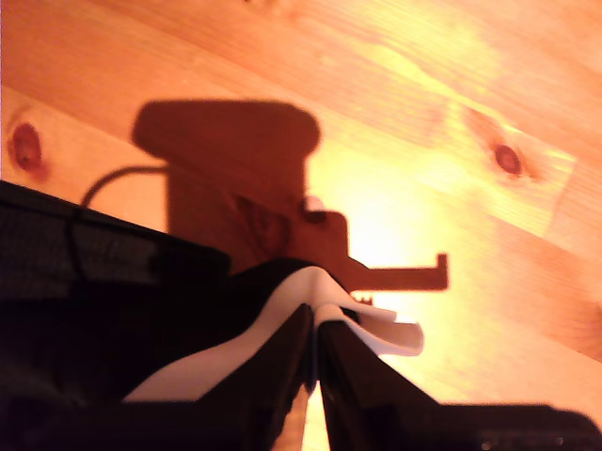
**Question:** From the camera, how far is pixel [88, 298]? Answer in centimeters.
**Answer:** 21.5 cm

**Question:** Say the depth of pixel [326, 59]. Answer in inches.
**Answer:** 9.1 in

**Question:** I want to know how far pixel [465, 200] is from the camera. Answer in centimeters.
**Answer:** 23.3 cm

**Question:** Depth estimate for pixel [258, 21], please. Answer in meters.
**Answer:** 0.231 m

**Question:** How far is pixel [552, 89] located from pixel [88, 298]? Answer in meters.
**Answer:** 0.268 m

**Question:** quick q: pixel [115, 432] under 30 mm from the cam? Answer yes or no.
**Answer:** no

